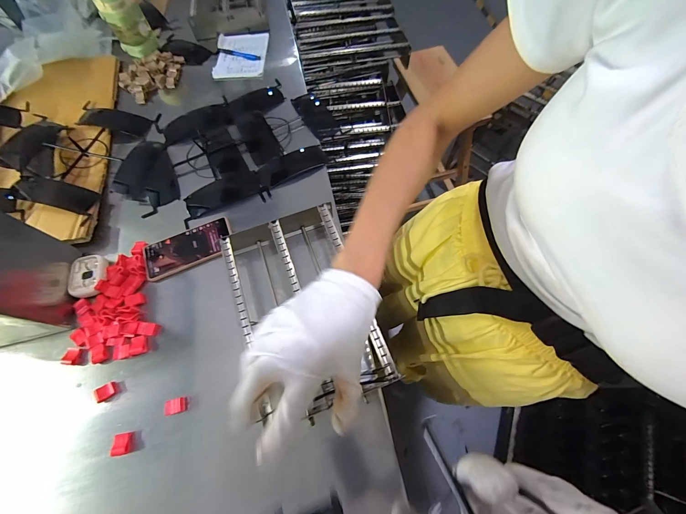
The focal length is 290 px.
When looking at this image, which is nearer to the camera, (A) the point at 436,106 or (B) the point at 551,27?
(B) the point at 551,27

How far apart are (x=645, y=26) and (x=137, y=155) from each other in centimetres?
85.3

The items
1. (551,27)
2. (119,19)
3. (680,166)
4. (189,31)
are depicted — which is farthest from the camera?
(189,31)

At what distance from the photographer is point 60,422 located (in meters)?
0.450

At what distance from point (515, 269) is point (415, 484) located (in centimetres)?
104.0

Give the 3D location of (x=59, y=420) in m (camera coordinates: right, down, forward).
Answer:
(-0.436, 0.252, 0.450)

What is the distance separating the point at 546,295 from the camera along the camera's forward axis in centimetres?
28.9

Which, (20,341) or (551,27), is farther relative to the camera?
(20,341)

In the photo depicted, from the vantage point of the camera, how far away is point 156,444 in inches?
17.00

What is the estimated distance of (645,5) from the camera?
0.145 metres

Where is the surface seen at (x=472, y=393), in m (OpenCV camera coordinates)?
(0.208, 0.219, 0.470)

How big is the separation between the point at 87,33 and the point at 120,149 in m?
0.371

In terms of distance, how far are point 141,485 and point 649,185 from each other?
0.623 metres

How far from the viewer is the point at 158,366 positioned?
47.8cm

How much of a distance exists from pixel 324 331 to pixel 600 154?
8.36 inches

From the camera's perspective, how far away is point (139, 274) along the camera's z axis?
1.704ft

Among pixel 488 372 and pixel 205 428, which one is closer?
pixel 488 372

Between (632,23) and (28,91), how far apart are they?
3.606 ft

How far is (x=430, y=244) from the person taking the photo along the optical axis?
0.449m

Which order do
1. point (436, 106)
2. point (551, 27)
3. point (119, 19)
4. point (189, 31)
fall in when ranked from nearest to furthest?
point (551, 27) < point (436, 106) < point (119, 19) < point (189, 31)

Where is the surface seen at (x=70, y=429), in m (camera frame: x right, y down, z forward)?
(-0.412, 0.260, 0.442)

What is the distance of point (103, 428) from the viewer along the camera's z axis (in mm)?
442

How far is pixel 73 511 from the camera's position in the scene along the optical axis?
1.312 ft
